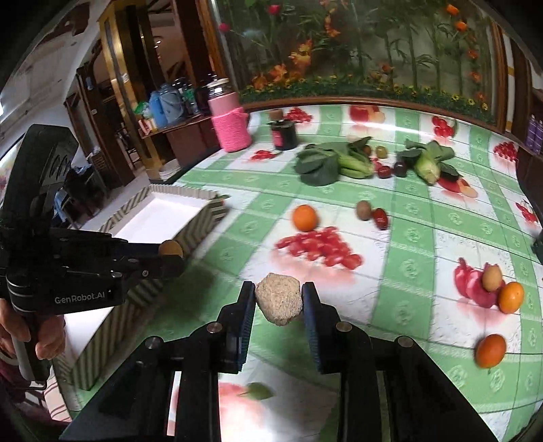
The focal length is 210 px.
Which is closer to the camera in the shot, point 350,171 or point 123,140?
point 350,171

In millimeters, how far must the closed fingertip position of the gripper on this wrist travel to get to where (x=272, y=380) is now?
76

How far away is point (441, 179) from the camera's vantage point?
0.268 meters

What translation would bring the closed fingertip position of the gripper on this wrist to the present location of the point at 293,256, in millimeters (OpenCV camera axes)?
(16, -13, 89)

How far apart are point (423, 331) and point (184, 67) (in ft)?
7.303

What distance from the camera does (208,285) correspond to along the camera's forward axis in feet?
0.687

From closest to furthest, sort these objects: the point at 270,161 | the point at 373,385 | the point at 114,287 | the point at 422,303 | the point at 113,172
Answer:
the point at 373,385 → the point at 114,287 → the point at 422,303 → the point at 270,161 → the point at 113,172

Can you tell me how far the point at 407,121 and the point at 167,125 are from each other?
1.711m

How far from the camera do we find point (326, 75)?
3.119ft

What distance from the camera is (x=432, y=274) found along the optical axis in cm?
16.4

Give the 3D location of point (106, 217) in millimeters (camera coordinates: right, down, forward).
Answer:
(-2403, -235, 2208)

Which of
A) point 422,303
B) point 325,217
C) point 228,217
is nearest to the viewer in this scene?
point 422,303

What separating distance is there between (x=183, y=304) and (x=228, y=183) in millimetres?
237

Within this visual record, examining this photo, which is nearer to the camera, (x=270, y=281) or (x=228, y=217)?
(x=270, y=281)

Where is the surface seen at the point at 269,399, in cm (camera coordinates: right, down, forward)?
(-0.6, 12.3, 12.0)

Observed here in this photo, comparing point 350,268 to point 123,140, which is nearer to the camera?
point 350,268

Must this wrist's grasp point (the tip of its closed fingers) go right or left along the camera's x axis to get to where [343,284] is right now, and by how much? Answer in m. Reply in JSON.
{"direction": "right", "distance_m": 0.061}

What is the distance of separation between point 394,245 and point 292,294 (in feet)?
0.483

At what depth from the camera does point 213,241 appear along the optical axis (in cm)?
25.8

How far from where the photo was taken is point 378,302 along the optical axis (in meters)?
0.162

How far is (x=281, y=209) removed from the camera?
278 millimetres

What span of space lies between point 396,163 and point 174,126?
160.1 cm

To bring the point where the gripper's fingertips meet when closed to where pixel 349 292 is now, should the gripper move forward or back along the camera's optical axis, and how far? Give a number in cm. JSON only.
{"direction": "forward", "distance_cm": 4.6}

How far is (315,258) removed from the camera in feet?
0.690

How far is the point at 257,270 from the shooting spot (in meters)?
0.213

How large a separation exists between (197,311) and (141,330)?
0.075m

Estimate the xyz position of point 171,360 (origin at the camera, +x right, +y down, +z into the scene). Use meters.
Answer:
(-0.039, 0.047, 0.060)
